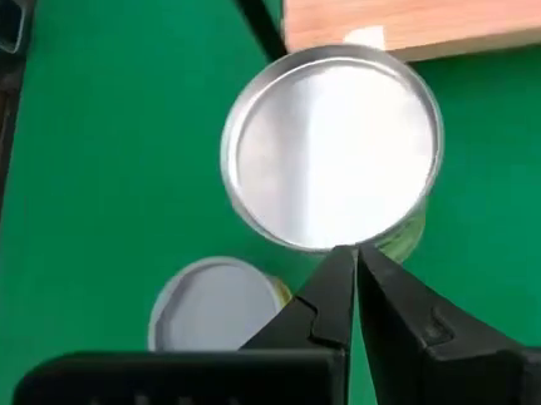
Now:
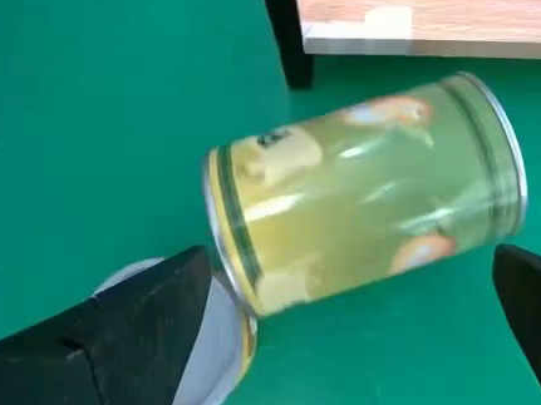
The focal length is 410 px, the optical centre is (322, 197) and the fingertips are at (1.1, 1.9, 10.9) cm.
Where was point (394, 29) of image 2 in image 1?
[372, 45]
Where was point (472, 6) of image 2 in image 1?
[435, 15]
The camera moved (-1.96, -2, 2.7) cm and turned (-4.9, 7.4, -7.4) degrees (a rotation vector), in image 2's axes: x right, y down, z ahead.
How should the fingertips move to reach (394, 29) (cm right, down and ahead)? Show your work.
In image 1: (372, 45)
Lens distortion: small
Corrected for the turn = (372, 45) rotated by (4.9, -7.4, 7.4) degrees = (342, 10)
Shift in x = 342 - 394 = -52 px
Pixels from centre = 342 - 322 = 20 px
Depth = (focal length × move right - pixels from centre × move ahead) / shift = (410 × (-1.96) - 20 × 2.7) / (-52) = (-803.6 - 54) / (-52) = -857.6 / (-52) = 16.5 cm
Right of the camera = (x - centre x) × depth / focal length = (394 - 322) × 16.5 / 410 = 2.9 cm
Down from the camera = (y - centre y) × depth / focal length = (29 - 197) × 16.5 / 410 = -6.8 cm
Offset = (right, down, depth) - fingertips = (2.9, -6.8, 16.5) - (1.1, 1.9, 10.9) = (1.8, -8.7, 5.6) cm
Between the fingers? no
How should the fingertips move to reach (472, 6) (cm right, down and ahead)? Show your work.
In image 1: (435, 15)
Lens distortion: small
Corrected for the turn = (435, 15) rotated by (4.9, -7.4, 7.4) degrees = (408, -9)
Shift in x = 408 - 472 = -64 px
Pixels from centre = 408 - 322 = 86 px
Depth = (focal length × move right - pixels from centre × move ahead) / shift = (410 × (-1.96) - 86 × 2.7) / (-64) = (-803.6 - 232.2) / (-64) = -1035.8 / (-64) = 16.2 cm
Right of the camera = (x - centre x) × depth / focal length = (472 - 322) × 16.2 / 410 = 5.9 cm
Down from the camera = (y - centre y) × depth / focal length = (6 - 197) × 16.2 / 410 = -7.5 cm
Offset = (right, down, depth) - fingertips = (5.9, -7.5, 16.2) - (1.1, 1.9, 10.9) = (4.8, -9.4, 5.3) cm
Between the fingers? no
